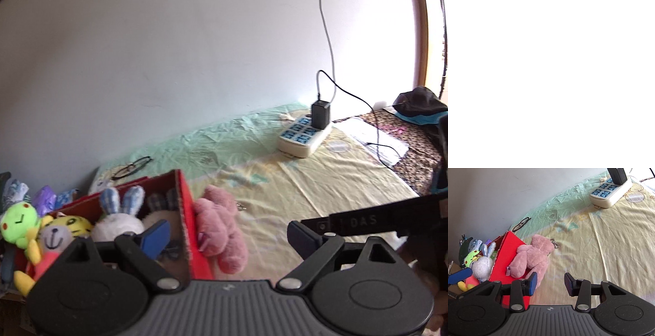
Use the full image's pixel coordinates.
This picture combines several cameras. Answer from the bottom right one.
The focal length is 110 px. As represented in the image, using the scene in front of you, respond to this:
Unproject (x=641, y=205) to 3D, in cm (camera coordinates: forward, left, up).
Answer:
(21.7, -24.8, 12.3)

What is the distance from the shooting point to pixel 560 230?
1.239 feet

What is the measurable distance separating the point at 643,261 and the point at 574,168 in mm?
516

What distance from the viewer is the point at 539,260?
0.952 ft

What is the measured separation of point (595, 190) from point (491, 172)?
56.3 centimetres

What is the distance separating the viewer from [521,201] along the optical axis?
621 millimetres

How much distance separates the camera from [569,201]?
0.45 m

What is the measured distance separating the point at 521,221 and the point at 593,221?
45.9 cm

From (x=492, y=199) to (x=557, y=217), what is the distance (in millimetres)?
481

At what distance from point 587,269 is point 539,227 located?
310mm

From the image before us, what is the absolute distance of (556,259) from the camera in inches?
12.40

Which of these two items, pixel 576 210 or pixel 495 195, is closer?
pixel 576 210

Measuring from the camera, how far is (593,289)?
87 mm

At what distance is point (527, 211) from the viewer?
0.68 m

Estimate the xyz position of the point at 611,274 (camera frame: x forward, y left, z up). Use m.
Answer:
(0.199, -0.119, -0.046)

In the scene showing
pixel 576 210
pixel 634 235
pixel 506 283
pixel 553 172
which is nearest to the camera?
pixel 634 235

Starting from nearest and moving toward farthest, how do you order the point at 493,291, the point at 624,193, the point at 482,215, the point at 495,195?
the point at 493,291, the point at 624,193, the point at 495,195, the point at 482,215

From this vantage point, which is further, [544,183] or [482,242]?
[482,242]

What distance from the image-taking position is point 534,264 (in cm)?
28.2

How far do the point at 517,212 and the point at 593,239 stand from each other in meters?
0.58

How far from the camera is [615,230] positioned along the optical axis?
0.795ft

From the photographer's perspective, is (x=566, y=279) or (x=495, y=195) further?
(x=495, y=195)

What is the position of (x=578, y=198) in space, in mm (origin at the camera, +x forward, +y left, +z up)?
(419, -112, 219)
